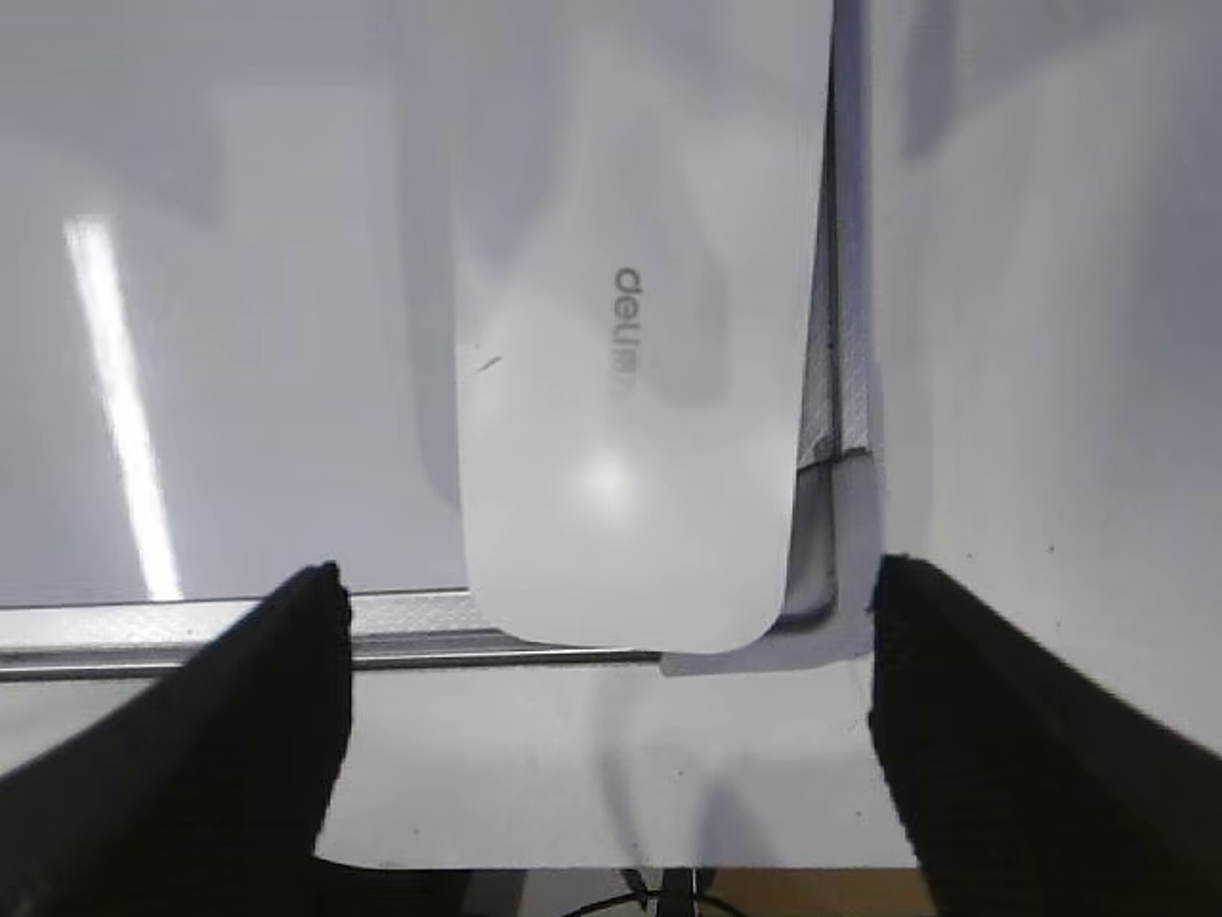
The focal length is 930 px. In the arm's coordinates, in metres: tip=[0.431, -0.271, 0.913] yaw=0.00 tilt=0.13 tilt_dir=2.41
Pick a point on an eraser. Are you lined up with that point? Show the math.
Eraser: at (631, 325)
Spot straight below the gripper: (631, 458)
Error right in the image ≈ 0.000 m
Error up in the image ≈ 0.025 m
Image right, in the arm's axes = (cos(yaw), sin(yaw)) = (cos(0.00), sin(0.00)) = (1.000, 0.000)
Image up, in the arm's axes = (-sin(yaw), cos(yaw)) = (0.000, 1.000)
Move = error right × image right + error up × image up = 0.000 × (1.000, 0.000) + 0.025 × (0.000, 1.000) = (0.000, 0.025) m
New position = tip + move = (0.431, -0.271) + (0.000, 0.025) = (0.431, -0.246) m
Distance to move = √(0.000² + 0.025²) = 0.025 m
Lined up (within 0.02 m)? 0.025 ≥ 0.02, so no
